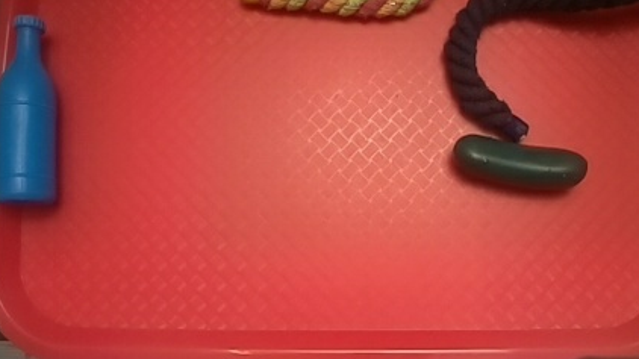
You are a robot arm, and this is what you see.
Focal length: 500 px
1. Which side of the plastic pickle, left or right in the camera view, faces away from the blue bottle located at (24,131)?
right
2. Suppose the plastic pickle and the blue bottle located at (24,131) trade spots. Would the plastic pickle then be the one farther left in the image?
yes
